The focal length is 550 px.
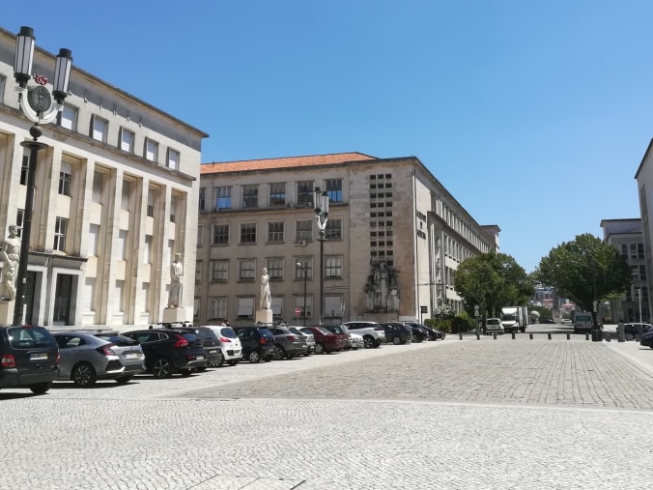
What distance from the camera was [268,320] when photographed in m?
37.3

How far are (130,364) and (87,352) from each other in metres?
1.13

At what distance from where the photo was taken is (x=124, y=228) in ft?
126

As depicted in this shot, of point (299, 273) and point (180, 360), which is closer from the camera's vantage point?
point (180, 360)

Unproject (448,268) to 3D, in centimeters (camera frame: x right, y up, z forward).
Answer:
(1601, -303, 7127)

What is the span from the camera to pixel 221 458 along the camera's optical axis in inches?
246

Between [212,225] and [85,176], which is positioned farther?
[212,225]

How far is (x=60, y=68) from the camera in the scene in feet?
57.2

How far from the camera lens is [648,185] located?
65.1 metres

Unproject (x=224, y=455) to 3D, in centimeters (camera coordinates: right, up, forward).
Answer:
(-116, -242, 639)

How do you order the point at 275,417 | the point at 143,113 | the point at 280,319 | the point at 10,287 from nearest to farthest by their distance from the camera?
1. the point at 275,417
2. the point at 10,287
3. the point at 143,113
4. the point at 280,319

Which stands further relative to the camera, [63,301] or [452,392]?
[63,301]

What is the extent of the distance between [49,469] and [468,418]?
578 cm

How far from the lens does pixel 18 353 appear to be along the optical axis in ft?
39.8

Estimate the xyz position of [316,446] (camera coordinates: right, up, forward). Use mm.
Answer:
(-120, -2480, 6777)

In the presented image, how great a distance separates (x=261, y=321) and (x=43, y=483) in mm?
31228

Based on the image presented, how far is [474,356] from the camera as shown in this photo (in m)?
24.7

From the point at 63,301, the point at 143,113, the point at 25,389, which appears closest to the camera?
the point at 25,389

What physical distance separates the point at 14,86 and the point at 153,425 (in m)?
28.5

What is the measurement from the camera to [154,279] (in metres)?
40.3

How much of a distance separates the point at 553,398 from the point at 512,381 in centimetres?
334

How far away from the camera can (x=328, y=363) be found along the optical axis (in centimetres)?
2201

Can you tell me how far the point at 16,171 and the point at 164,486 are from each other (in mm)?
30190
